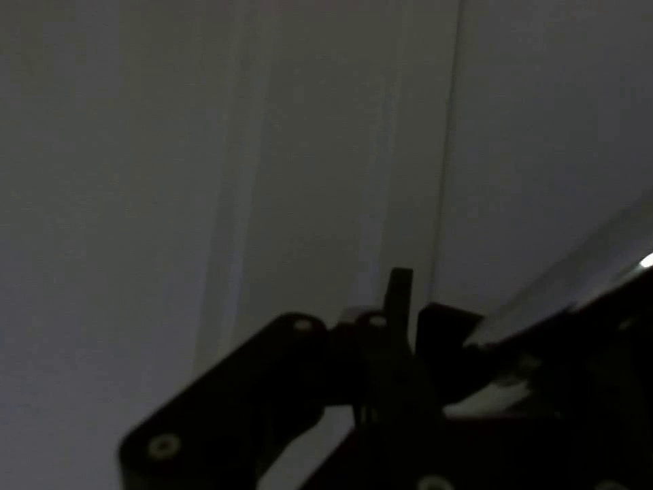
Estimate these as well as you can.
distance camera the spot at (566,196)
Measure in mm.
179 mm.
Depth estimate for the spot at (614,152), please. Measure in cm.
17.3 cm.
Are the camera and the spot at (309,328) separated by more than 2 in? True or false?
True.
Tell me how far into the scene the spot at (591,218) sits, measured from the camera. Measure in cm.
17.5 cm.
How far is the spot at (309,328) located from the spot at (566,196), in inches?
4.4 in.
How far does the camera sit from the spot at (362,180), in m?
0.205 m.
